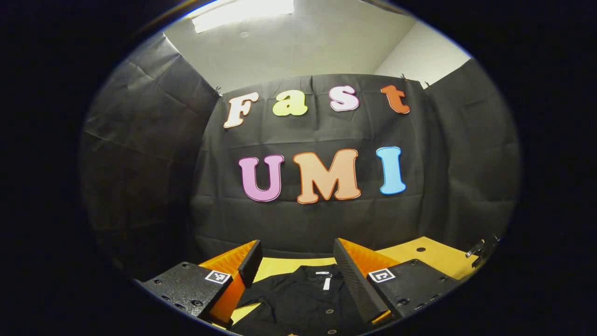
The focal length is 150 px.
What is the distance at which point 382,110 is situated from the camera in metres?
0.717

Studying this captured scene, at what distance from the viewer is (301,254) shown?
2.413ft

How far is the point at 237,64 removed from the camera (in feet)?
5.394

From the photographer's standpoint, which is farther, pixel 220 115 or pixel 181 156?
pixel 220 115

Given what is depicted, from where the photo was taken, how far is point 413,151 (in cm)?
62.6

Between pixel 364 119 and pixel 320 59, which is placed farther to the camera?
pixel 320 59

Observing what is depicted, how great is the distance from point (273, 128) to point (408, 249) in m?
1.105

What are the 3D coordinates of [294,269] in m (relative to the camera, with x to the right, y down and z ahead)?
(-0.016, 0.493, 0.506)

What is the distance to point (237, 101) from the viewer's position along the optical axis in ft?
3.415

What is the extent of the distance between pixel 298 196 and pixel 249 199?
0.299 m

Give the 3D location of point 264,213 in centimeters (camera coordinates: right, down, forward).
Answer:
(-19.2, 28.7, 80.2)

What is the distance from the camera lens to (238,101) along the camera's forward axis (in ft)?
3.405

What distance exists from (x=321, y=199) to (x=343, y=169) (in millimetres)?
206

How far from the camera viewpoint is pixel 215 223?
2.759ft

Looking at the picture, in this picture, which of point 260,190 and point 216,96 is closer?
point 260,190

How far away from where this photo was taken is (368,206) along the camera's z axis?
68.6cm

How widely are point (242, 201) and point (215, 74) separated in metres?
2.627

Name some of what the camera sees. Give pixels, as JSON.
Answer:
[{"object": "metal clamp", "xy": [480, 249]}, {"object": "black button-up garment", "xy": [303, 299]}, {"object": "yellow wooden table", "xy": [425, 254]}]
